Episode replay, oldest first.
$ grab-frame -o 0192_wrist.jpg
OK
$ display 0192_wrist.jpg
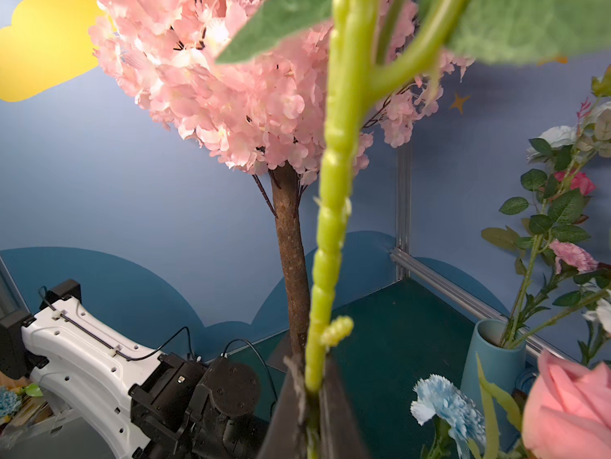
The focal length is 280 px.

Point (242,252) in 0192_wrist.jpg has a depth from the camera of 0.781 m.
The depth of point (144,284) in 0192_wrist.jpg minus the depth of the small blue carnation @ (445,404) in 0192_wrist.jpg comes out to 0.442 m.
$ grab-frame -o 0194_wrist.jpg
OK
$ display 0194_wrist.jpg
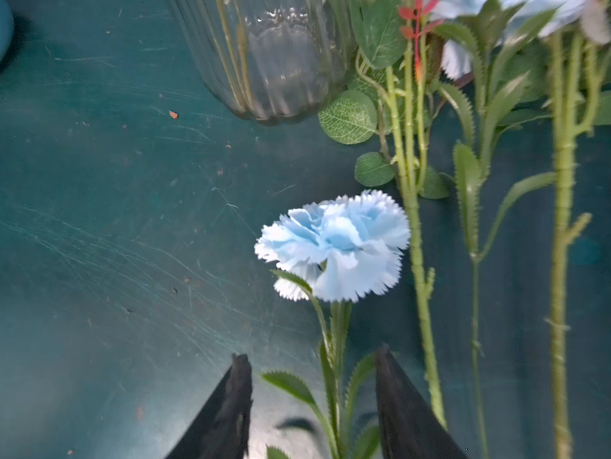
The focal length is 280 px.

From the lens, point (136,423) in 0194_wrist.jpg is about 0.163 m away.
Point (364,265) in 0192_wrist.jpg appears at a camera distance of 0.960 m.
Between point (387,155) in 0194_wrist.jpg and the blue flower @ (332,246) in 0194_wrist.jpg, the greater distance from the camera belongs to point (387,155) in 0194_wrist.jpg.
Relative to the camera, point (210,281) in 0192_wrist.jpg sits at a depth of 0.770 m.
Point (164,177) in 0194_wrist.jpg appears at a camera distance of 0.193 m.
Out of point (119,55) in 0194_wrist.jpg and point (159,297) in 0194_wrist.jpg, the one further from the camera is point (119,55) in 0194_wrist.jpg.
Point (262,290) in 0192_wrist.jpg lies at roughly 0.835 m from the camera.
